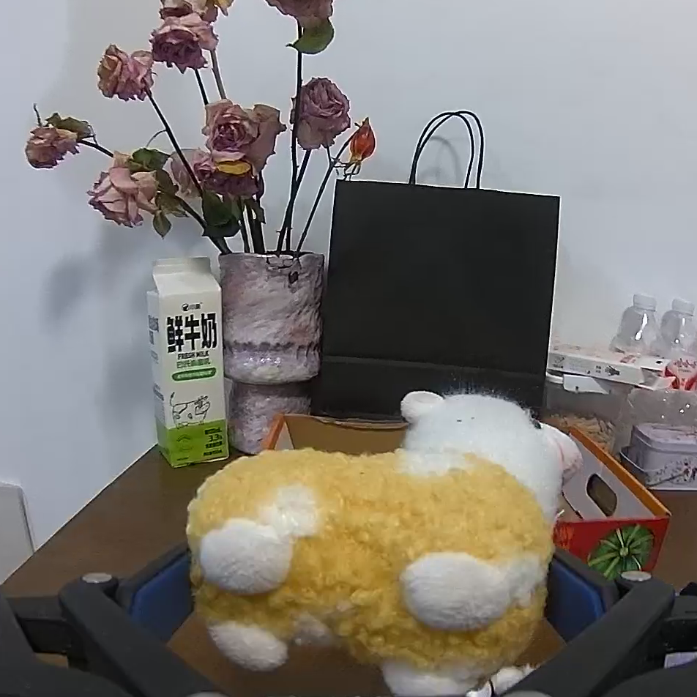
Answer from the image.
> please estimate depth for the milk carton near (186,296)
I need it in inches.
approximately 21.7 in
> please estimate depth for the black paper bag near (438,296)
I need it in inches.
approximately 22.8 in
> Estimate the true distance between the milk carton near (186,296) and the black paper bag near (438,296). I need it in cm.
approximately 27.1 cm
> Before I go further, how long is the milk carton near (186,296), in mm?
approximately 232 mm
